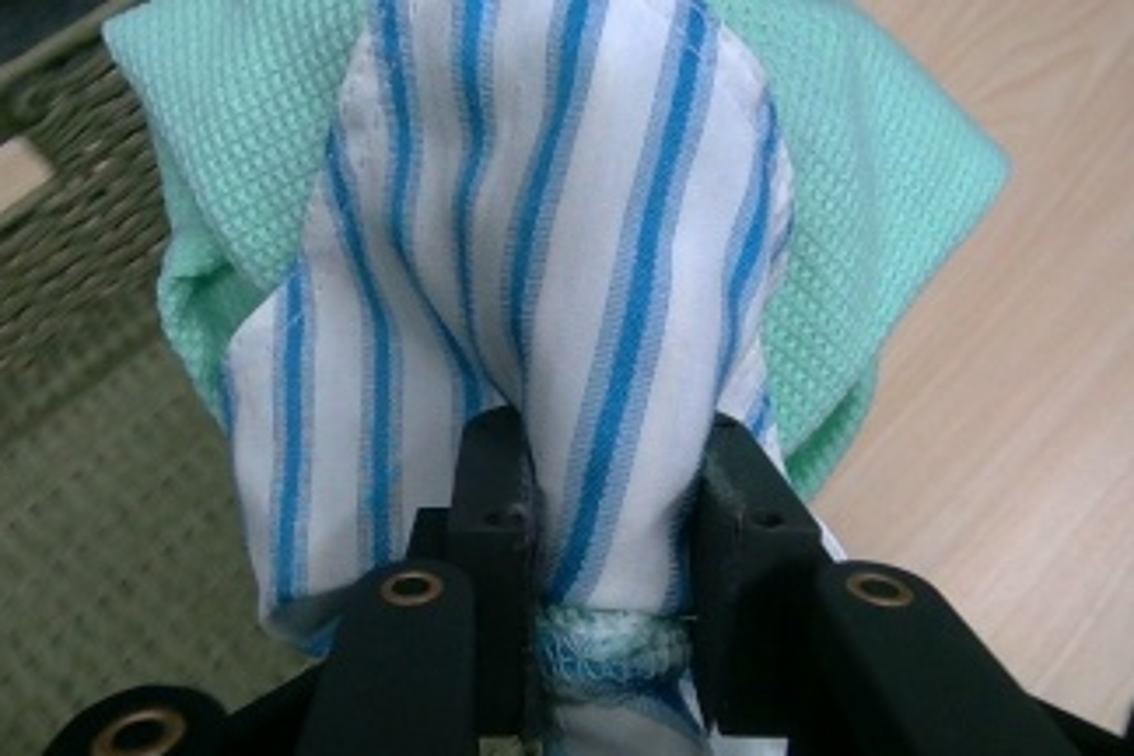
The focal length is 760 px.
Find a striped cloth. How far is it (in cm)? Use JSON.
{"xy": [540, 267], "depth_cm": 8.6}
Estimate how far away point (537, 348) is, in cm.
8.7
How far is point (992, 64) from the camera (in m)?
0.38
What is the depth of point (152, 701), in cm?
6.1
